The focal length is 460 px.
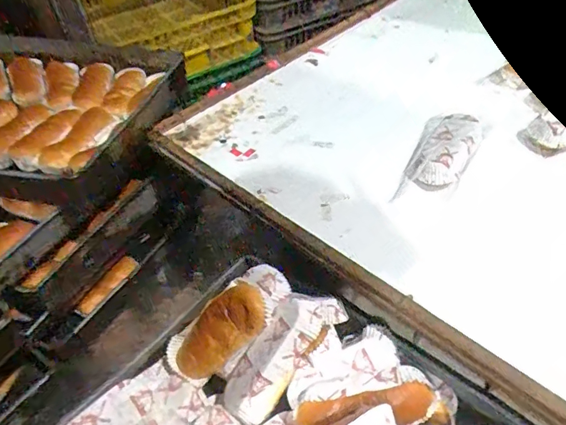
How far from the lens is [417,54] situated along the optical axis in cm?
89.5

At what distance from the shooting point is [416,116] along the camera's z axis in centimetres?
74.2

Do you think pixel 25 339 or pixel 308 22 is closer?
pixel 25 339

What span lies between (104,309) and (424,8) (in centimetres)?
93.1

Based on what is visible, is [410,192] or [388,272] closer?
[388,272]

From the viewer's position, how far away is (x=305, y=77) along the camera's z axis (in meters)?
0.868

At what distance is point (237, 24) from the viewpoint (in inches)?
46.94

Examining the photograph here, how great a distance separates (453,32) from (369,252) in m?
0.606

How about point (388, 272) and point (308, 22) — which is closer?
point (388, 272)

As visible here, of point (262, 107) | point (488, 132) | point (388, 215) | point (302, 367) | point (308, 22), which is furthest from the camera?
point (308, 22)

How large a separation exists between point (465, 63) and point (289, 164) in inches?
16.74

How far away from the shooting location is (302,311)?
1.669 ft

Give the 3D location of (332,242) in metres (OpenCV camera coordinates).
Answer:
(0.063, 0.038, 0.585)

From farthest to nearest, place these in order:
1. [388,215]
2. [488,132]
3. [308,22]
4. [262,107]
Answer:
[308,22] → [262,107] → [488,132] → [388,215]

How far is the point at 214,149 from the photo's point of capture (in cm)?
73.9

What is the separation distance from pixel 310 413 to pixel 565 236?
0.371 meters

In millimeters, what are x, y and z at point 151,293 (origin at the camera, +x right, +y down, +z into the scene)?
(-245, 151, 857)

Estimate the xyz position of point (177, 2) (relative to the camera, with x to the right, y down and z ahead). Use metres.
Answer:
(-0.317, -0.628, 1.373)

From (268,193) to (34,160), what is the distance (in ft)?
1.269

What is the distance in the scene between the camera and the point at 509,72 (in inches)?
32.09

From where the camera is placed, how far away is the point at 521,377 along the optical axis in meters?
0.440

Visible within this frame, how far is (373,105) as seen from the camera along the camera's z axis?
2.508 ft

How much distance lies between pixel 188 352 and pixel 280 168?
289 millimetres
